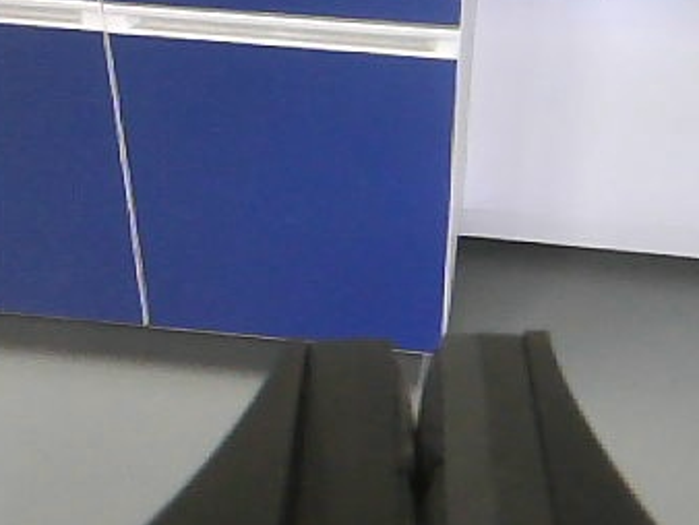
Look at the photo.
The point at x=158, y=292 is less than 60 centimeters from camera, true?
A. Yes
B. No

B

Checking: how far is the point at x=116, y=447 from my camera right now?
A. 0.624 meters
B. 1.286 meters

B

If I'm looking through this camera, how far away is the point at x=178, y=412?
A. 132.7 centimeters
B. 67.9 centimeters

A

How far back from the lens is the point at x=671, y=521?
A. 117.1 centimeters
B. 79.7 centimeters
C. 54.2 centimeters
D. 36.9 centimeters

A

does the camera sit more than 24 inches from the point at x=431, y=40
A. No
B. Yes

B

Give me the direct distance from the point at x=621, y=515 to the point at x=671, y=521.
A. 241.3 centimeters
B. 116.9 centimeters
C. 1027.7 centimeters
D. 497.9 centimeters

B

